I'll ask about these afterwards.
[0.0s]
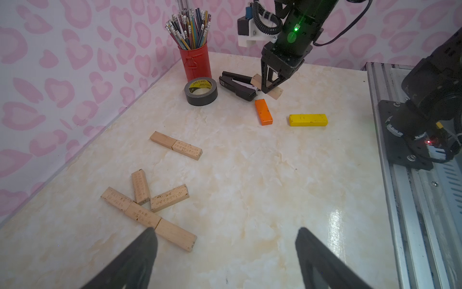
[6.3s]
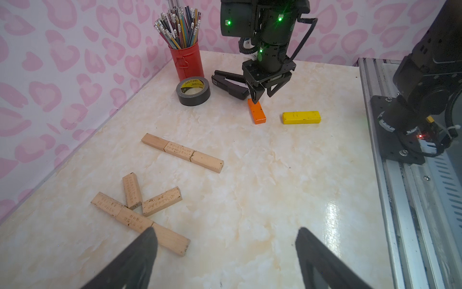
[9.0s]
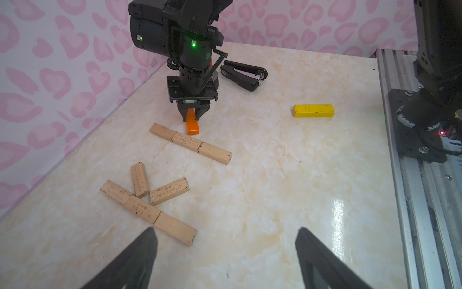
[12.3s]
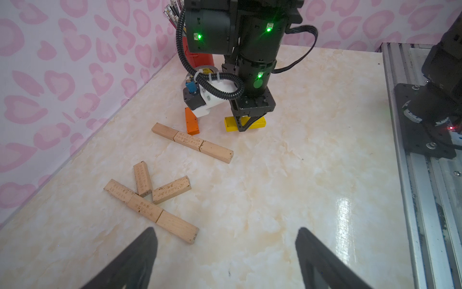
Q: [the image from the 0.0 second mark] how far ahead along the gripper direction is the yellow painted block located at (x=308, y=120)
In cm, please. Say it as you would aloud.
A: Thirty-three centimetres.
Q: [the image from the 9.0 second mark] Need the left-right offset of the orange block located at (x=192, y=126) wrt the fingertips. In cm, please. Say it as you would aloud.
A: Left eight centimetres.
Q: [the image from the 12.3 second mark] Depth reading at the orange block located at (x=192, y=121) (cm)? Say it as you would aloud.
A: Forty-two centimetres.
